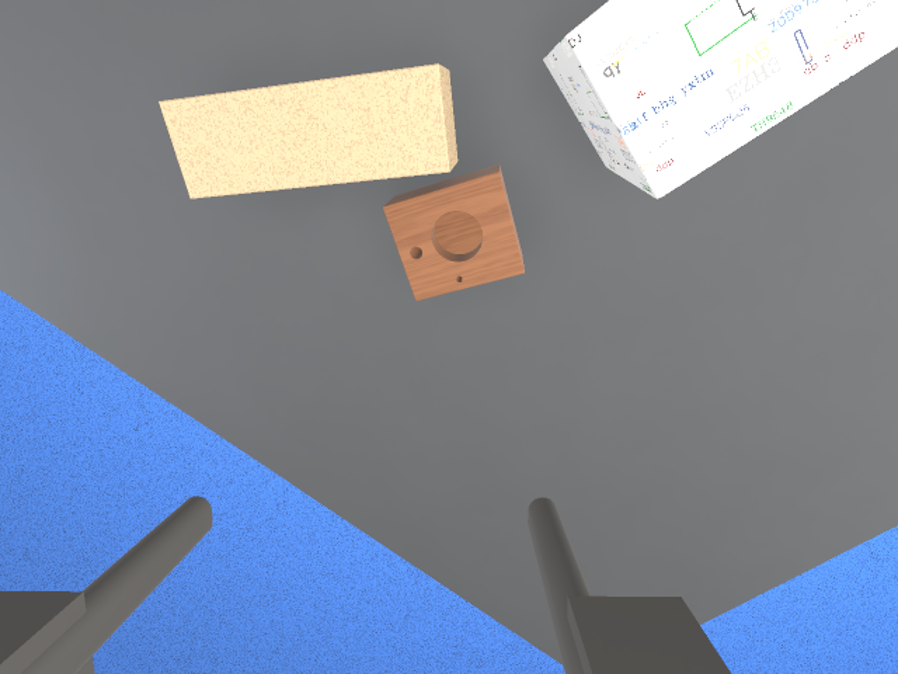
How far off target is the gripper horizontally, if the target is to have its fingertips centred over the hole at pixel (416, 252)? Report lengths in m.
0.029 m
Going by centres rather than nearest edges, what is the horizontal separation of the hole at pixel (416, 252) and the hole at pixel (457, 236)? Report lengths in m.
0.030 m
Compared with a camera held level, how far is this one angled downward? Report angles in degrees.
64 deg
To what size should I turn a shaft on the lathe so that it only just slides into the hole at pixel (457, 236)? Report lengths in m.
0.034 m
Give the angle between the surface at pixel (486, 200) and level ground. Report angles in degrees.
0 deg
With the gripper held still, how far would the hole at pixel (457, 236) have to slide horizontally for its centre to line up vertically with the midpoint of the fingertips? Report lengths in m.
0.003 m
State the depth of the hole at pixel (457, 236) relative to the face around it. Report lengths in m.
0.018 m
